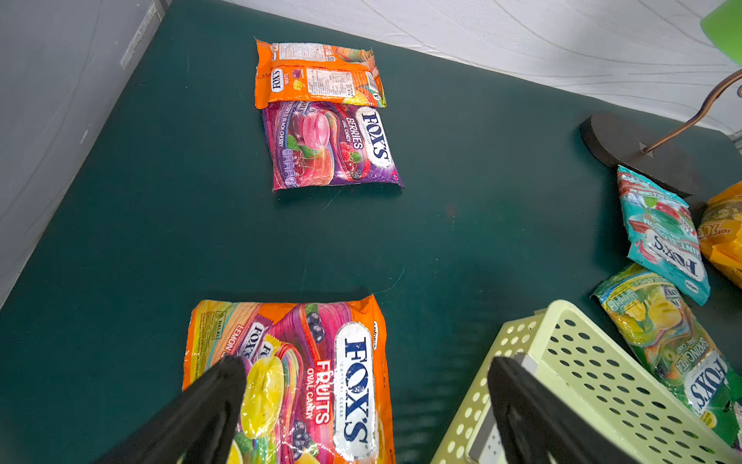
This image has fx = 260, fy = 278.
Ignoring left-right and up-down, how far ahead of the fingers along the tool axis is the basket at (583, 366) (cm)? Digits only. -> 10.0
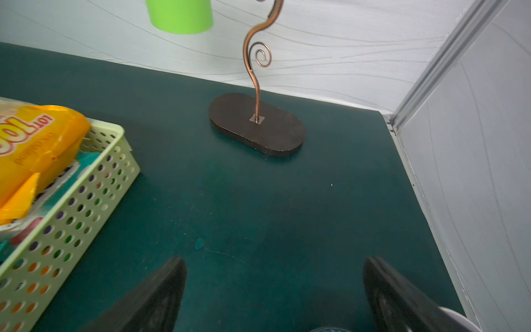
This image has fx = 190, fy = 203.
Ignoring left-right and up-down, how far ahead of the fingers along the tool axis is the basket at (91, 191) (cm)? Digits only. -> 12.6
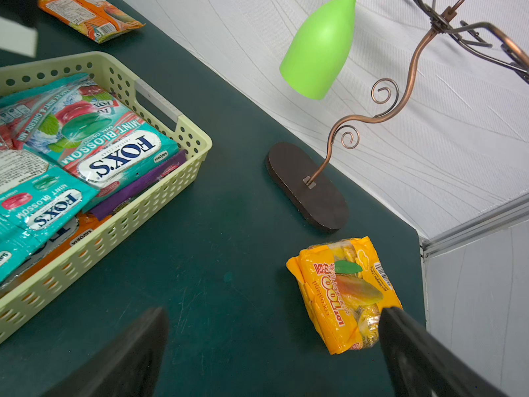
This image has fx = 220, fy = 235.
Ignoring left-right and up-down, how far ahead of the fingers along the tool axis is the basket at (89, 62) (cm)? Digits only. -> 29.4
